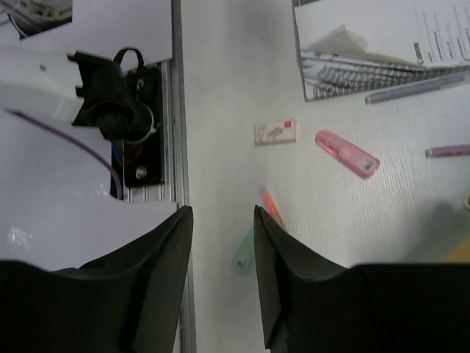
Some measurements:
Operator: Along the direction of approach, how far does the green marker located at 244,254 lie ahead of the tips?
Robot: 0.086 m.
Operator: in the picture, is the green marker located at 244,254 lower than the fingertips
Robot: Yes.
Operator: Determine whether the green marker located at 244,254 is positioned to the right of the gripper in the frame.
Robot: Yes.
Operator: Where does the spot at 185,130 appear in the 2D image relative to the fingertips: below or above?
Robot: Above.
